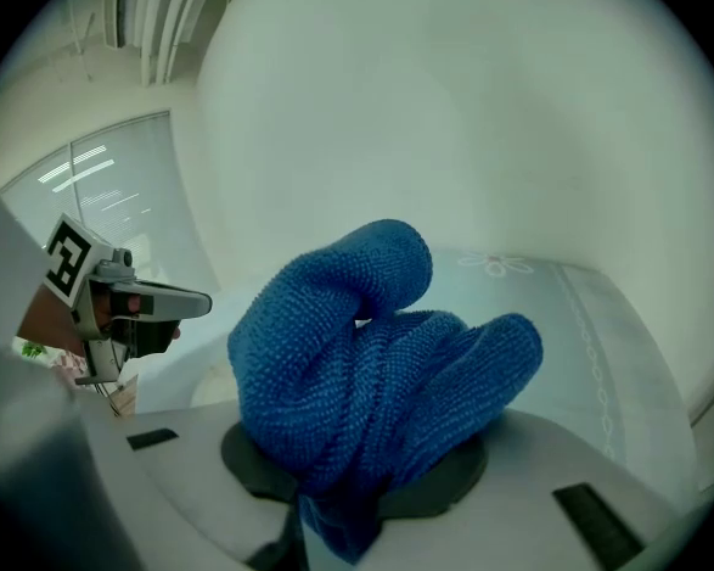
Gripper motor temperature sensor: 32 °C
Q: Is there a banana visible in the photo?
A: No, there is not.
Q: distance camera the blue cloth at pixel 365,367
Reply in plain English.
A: Looks like 6.2 cm.
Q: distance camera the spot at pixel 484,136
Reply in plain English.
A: Its depth is about 26.2 cm.
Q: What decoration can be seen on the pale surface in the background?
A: The pale surface is decorated with a white flower design and a chain-like line pattern.
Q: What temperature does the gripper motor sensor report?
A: The gripper motor sensor reports a temperature of 32 °C.
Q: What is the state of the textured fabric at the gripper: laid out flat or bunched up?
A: The fabric is bunched up.
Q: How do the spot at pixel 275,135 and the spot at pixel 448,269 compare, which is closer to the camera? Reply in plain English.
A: The closer one is the spot at pixel 448,269.
